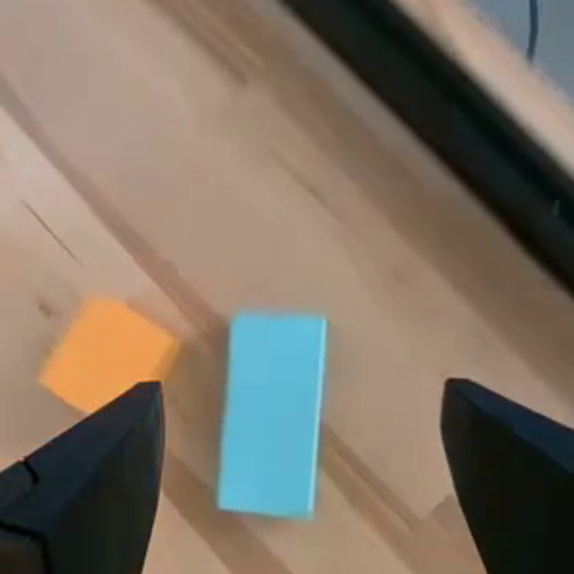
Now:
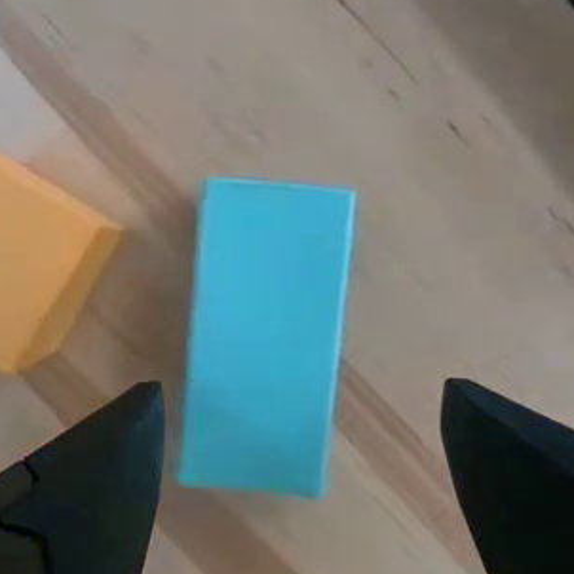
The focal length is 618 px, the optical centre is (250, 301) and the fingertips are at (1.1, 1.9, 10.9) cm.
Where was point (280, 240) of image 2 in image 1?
[278, 349]
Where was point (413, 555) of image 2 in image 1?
[380, 566]
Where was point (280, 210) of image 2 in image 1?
[278, 330]
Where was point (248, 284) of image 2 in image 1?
[259, 376]
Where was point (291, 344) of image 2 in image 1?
[287, 415]
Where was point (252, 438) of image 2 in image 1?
[263, 476]
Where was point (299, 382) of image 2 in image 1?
[292, 439]
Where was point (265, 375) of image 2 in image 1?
[270, 435]
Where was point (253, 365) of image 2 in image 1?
[263, 429]
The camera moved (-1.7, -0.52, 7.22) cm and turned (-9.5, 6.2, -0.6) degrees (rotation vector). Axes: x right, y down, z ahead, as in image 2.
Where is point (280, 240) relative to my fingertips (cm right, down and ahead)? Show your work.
In image 1: (278, 349)
Lens distortion: small
Corrected for the turn = (278, 349) rotated by (9.5, -6.2, 0.6) degrees = (211, 246)
Parallax in x = 211 - 280 = -69 px
Pixels from centre = 211 - 250 = -39 px
Depth = (focal length * move right - pixels from centre * move ahead) / parallax = (618 * (-1.7) - (-39) * 7.22) / (-69) = (-1050.6 - (-281.58)) / (-69) = -769.02 / (-69) = 11.1 cm
Right of the camera = (x - centre x) * depth / focal length = (280 - 250) * 11.1 / 618 = 0.5 cm
Down from the camera = (y - centre y) * depth / focal length = (240 - 301) * 11.1 / 618 = -1.1 cm
From the fingertips = (right, down, depth) - fingertips = (0.5, -1.1, 11.1) - (1.1, 1.9, 10.9) = (-0.6, -3.0, 0.2) cm
Is that point where the fingertips would close? no
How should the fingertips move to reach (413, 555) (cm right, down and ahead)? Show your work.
In image 1: (380, 566)
Lens distortion: small
Corrected for the turn = (380, 566) rotated by (9.5, -6.2, 0.6) degrees = (304, 449)
Parallax in x = 304 - 413 = -109 px
Pixels from centre = 304 - 250 = 54 px
Depth = (focal length * move right - pixels from centre * move ahead) / parallax = (618 * (-1.7) - 54 * 7.22) / (-109) = (-1050.6 - 389.88) / (-109) = -1440.48 / (-109) = 13.2 cm
Right of the camera = (x - centre x) * depth / focal length = (413 - 250) * 13.2 / 618 = 3.5 cm
Down from the camera = (y - centre y) * depth / focal length = (555 - 301) * 13.2 / 618 = 5.4 cm
From the fingertips = (right, down, depth) - fingertips = (3.5, 5.4, 13.2) - (1.1, 1.9, 10.9) = (2.4, 3.5, 2.3) cm
Is that point where the fingertips would close? no
